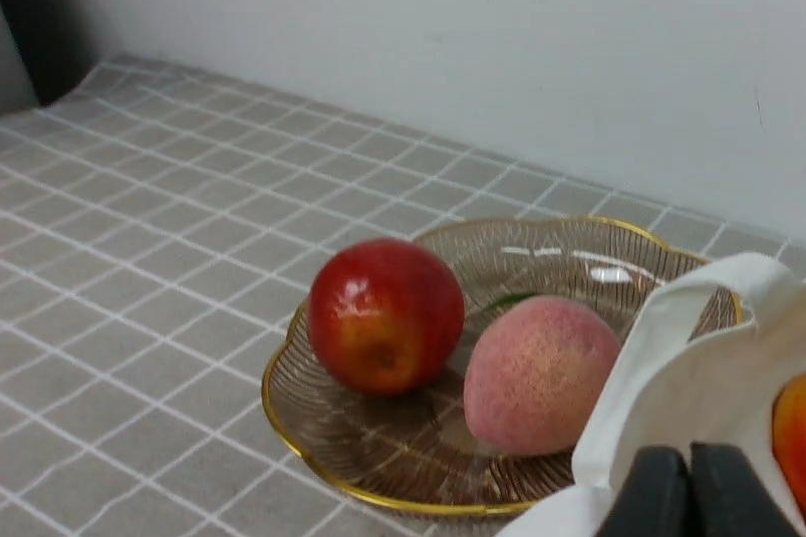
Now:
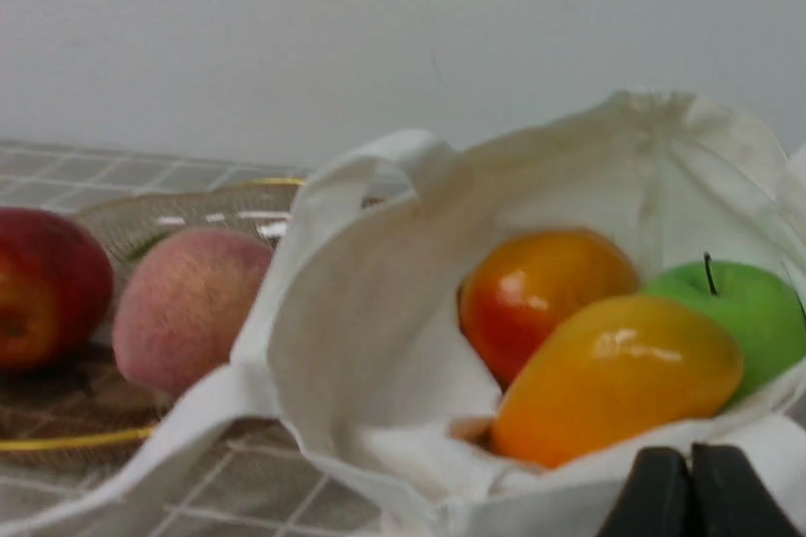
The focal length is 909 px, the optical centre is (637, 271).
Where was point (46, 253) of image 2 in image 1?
[422, 298]
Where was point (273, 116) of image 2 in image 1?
[599, 146]
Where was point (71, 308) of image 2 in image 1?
[432, 347]
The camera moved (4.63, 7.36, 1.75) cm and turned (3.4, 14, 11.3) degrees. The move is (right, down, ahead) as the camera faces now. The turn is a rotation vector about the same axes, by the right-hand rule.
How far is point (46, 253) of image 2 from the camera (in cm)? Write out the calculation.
Match in image 1: (422, 298)
Lens distortion: small
Corrected for the turn = (422, 298) rotated by (-3.4, -14, -11.3) degrees = (184, 426)
Parallax in y = 426 − 253 = 173 px
Pixels from centre = 426 − 271 = 155 px
Depth = (focal length × move down − pixels from centre × move ahead) ÷ parallax = (909 × 7.36 − 155 × 1.75) ÷ 173 = (6690.24 − 271.25) ÷ 173 = 6418.99 ÷ 173 = 37.1 cm
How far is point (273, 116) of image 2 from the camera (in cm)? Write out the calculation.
Match in image 1: (599, 146)
Lens distortion: small
Corrected for the turn = (599, 146) rotated by (-3.4, -14, -11.3) degrees = (352, 229)
Parallax in y = 229 − 116 = 113 px
Pixels from centre = 229 − 271 = -42 px
Depth = (focal length × move down − pixels from centre × move ahead) ÷ parallax = (909 × 7.36 − (-42) × 1.75) ÷ 113 = (6690.24 − (-73.5)) ÷ 113 = 6763.74 ÷ 113 = 59.9 cm
